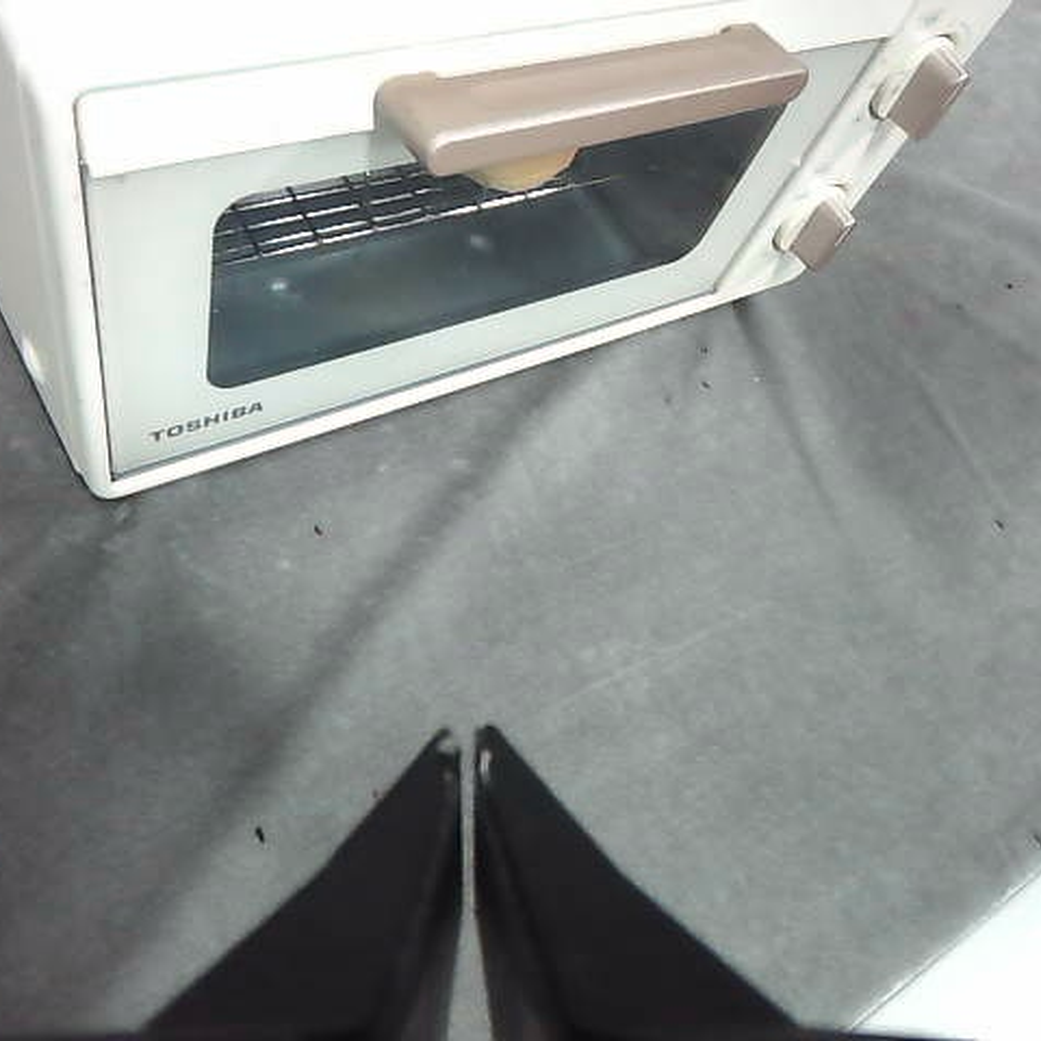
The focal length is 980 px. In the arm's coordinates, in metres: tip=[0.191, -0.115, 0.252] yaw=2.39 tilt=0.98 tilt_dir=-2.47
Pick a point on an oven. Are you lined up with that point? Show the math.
Oven: at (1, 131)
Spot straight below the gripper: (318, 1028)
Gap right in the image ≈ -0.109 m
Gap up in the image ≈ 0.178 m
Image right, in the arm's axes = (cos(yaw), sin(yaw)) = (cos(2.39), sin(2.39)) = (-0.731, 0.683)
Image up, in the arm's axes = (-sin(yaw), cos(yaw)) = (-0.683, -0.731)
Move = gap right · image right + gap up · image up = -0.109 · (-0.731, 0.683) + 0.178 · (-0.683, -0.731) = (-0.042, -0.205) m
Goal = tip + move = (0.191, -0.115) + (-0.042, -0.205) = (0.149, -0.320) m
Distance to move = √((-0.042)² + (-0.205)²) = 0.209 m
Lined up (within 0.02 m)? 0.209 ≥ 0.02, so no
